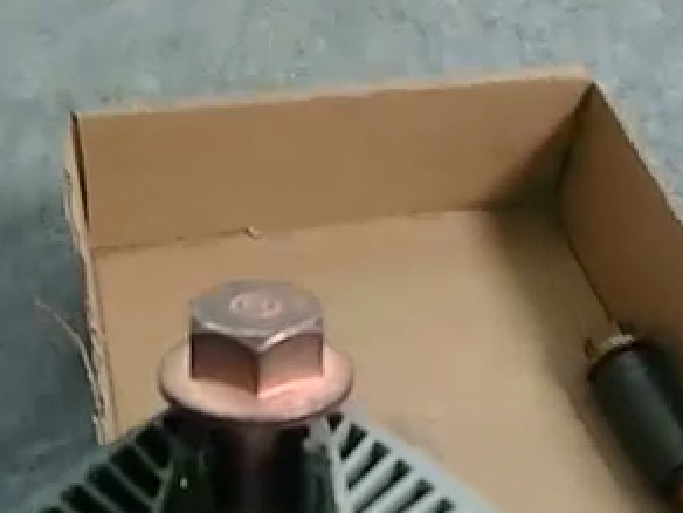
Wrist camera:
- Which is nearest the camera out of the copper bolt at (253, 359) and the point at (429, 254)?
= copper bolt at (253, 359)
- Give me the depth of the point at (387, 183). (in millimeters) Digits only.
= 331
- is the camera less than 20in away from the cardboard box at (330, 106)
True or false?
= true
